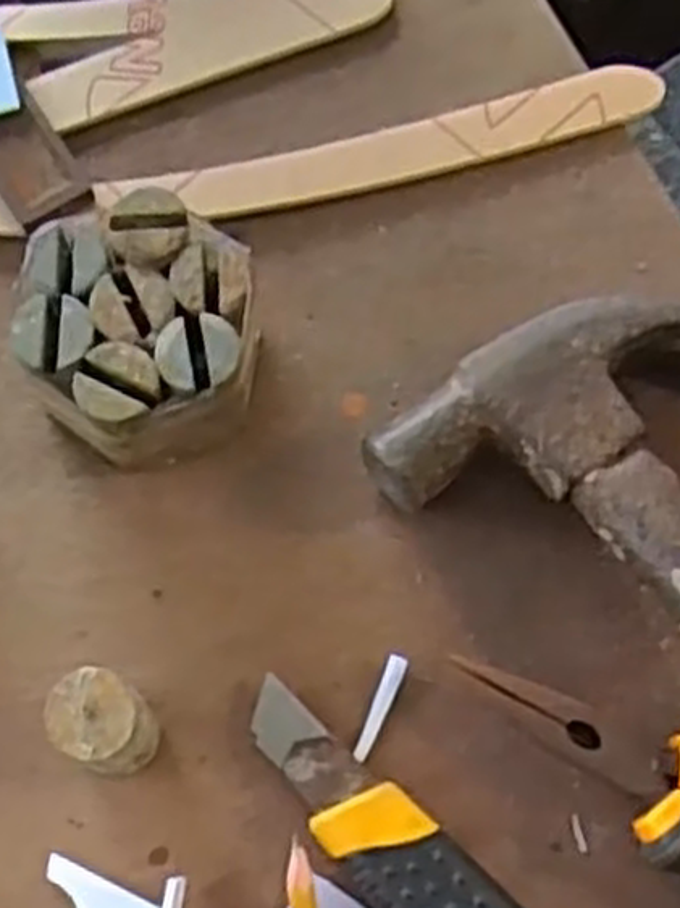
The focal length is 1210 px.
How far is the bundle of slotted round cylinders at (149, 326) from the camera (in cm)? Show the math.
Edge pixels: (138, 188), (138, 466)
Real size ~ 8.7 cm
Size in pixels = 466 - 188 = 278 px
Depth = focal length * real size / size in pixels = 1210 * 8.7 / 278 = 37.9 cm
